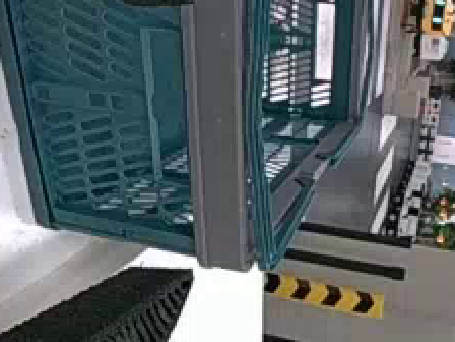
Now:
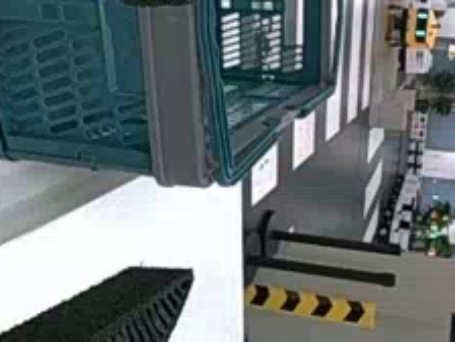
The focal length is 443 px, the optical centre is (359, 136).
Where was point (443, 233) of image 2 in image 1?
[452, 220]
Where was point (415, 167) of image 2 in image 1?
[426, 154]
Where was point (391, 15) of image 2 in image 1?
[407, 1]
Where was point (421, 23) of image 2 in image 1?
[438, 10]
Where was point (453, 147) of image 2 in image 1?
out of view
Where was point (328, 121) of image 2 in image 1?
hidden
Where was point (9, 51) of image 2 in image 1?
[57, 131]
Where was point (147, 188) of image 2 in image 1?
hidden
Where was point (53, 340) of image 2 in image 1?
on the gripper
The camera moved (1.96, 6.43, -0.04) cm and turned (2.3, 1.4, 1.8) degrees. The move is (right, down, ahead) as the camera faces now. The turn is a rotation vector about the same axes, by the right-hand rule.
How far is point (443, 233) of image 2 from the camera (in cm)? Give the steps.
Same point in image 1: (452, 220)
Lens distortion: small
Corrected for the turn = (452, 220) rotated by (-2.3, -1.4, -1.8) degrees = (444, 235)
Shift in y = 235 - 233 = 2 px, too small to triangulate
Depth ≈ 1063.2 cm
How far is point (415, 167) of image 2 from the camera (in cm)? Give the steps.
Same point in image 1: (426, 154)
Lens distortion: small
Corrected for the turn = (426, 154) rotated by (-2.3, -1.4, -1.8) degrees = (416, 170)
Shift in y = 170 - 167 = 3 px, too small to triangulate
Depth ≈ 1193.3 cm
